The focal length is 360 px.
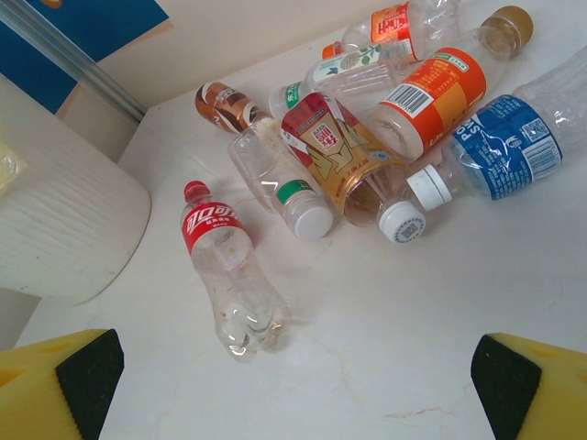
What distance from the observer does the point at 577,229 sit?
233 mm

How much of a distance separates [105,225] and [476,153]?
1.476ft

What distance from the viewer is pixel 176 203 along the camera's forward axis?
0.529 meters

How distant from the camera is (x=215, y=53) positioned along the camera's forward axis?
636mm

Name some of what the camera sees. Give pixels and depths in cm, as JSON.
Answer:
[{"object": "blue-label bottle", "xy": [504, 147], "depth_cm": 23.0}, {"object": "orange-label bottle", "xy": [426, 96], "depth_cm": 28.5}, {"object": "red-label bottle", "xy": [226, 266], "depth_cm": 32.3}]

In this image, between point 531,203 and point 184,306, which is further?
point 184,306

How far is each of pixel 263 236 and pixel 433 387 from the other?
0.221 metres

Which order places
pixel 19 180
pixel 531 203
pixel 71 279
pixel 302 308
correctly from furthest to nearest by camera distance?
pixel 71 279 → pixel 19 180 → pixel 302 308 → pixel 531 203

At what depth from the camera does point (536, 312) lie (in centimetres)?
22.3

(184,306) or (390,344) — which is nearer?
(390,344)

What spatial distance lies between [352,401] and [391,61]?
30.4cm

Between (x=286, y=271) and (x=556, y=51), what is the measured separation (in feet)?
1.008

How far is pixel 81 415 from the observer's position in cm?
7.8

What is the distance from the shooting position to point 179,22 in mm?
599

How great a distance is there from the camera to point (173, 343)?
38.4 centimetres

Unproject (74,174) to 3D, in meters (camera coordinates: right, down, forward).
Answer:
(-0.273, -0.057, 0.450)

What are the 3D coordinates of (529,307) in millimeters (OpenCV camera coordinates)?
(150, 55, 226)

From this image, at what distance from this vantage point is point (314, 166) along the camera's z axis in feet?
1.044
